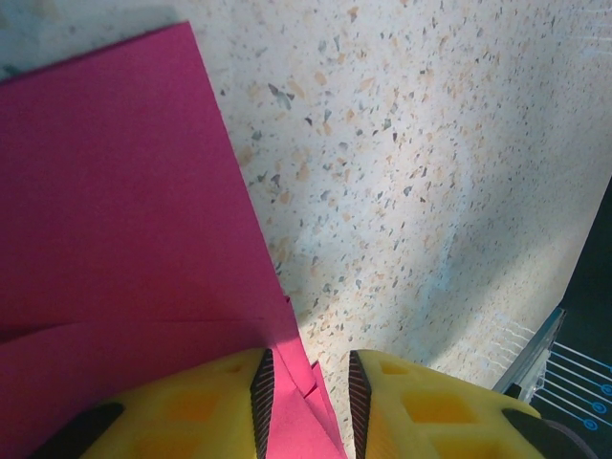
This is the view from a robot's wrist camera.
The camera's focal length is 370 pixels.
From where the picture was taken, point (x=175, y=366) is about 7.3 centimeters away.
For point (x=447, y=211) versus point (x=455, y=21), closer to the camera is point (x=455, y=21).
In this image, the depth of point (x=473, y=102) is roughly 12.9 centimeters.
From point (x=407, y=185) to point (x=473, y=102) it is 4.3 centimeters.
